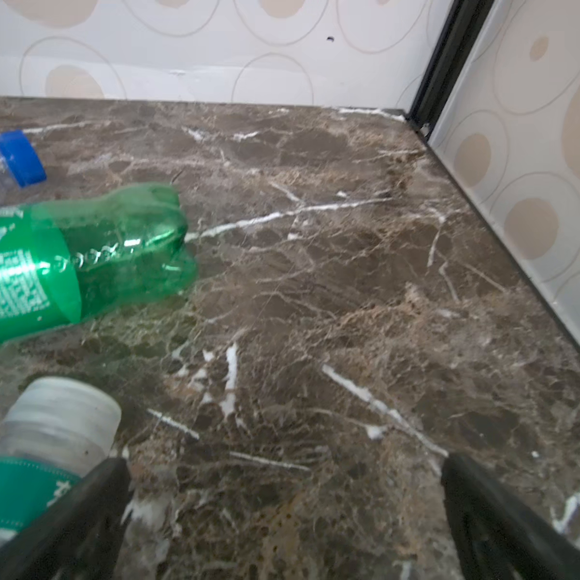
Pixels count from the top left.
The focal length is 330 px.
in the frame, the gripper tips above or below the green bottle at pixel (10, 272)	below
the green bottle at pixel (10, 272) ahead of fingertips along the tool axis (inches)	2.6
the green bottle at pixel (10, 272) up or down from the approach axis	up
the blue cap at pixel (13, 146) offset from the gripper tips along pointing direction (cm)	16.0
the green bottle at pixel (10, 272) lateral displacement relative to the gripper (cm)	left: 11.7
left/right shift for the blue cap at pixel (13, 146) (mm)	left: 168
